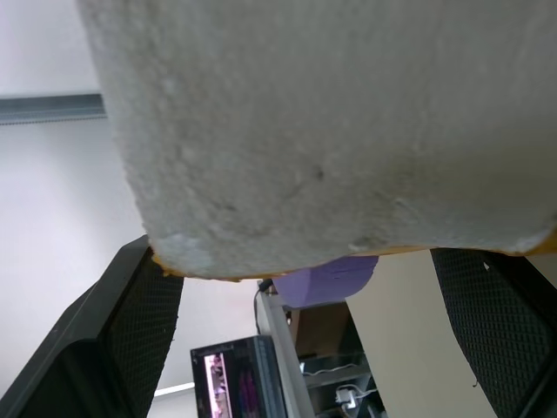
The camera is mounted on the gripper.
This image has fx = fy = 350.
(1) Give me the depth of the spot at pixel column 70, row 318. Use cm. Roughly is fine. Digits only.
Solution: 6
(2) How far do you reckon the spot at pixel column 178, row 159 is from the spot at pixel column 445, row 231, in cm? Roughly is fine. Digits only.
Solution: 4
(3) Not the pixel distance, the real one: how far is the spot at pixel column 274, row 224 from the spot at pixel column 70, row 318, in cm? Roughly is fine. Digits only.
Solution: 4
